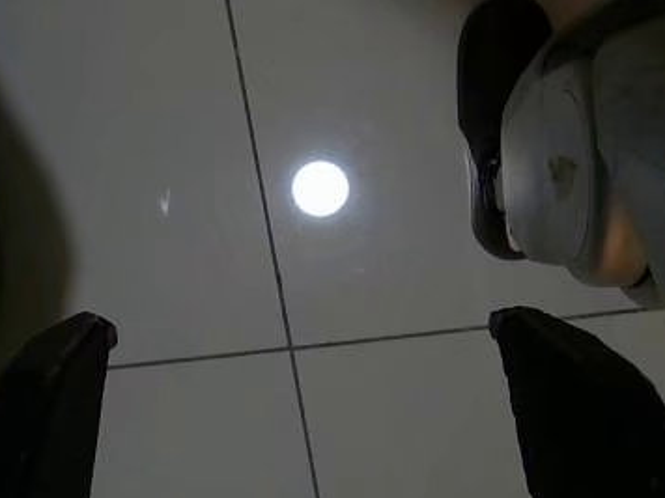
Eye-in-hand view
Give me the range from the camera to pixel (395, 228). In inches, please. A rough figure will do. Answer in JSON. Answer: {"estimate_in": 26}
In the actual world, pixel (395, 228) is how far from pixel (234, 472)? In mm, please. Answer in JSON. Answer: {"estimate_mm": 288}
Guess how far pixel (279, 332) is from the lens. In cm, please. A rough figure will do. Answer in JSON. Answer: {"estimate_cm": 68}
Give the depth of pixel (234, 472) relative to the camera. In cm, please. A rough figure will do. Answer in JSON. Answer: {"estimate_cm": 73}
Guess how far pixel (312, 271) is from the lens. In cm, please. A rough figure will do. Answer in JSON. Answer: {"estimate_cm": 66}
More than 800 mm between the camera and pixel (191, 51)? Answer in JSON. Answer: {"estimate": false}
